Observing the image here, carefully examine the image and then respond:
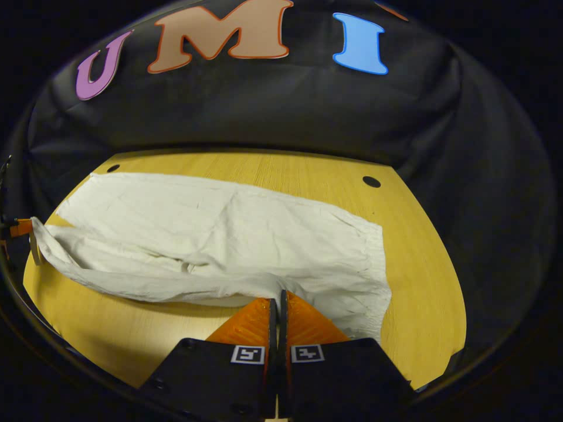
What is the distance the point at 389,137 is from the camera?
463 mm

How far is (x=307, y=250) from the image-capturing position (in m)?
0.269

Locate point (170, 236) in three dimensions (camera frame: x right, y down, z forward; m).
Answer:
(-0.177, 0.045, 0.259)

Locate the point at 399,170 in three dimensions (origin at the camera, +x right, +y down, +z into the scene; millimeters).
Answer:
(426, -169, 566)

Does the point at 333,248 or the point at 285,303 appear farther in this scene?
the point at 333,248

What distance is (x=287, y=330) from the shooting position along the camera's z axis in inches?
3.45

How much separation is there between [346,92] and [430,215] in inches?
24.31

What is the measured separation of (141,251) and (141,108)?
421mm

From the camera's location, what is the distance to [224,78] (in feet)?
1.032

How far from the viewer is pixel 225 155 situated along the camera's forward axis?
1.642 feet

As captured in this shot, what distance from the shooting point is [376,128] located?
1.439 ft

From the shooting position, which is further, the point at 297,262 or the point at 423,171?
the point at 423,171

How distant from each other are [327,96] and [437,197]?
0.598m

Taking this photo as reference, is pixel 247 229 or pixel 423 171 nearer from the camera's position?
pixel 247 229

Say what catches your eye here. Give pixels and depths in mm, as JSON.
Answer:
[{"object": "gathered waist", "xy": [370, 275], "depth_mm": 236}]

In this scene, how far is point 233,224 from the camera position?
297 mm

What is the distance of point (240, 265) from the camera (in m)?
0.239

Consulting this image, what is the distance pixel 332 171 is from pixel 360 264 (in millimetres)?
324
